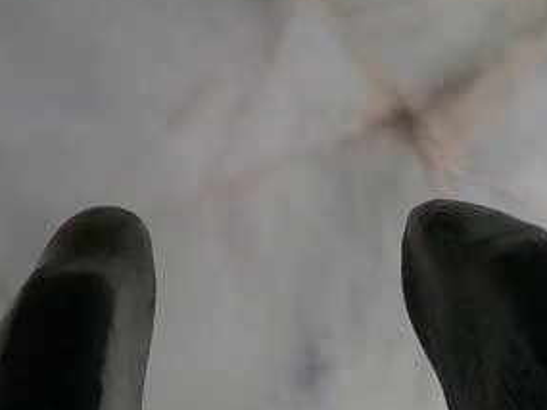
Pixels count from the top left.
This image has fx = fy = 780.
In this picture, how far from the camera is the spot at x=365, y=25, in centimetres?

66.9 cm

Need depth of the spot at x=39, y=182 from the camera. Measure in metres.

0.648 m

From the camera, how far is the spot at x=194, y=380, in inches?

25.1 in

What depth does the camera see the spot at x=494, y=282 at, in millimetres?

77 mm

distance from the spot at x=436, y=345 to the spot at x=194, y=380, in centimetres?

56.3 cm

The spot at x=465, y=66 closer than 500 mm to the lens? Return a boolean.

false

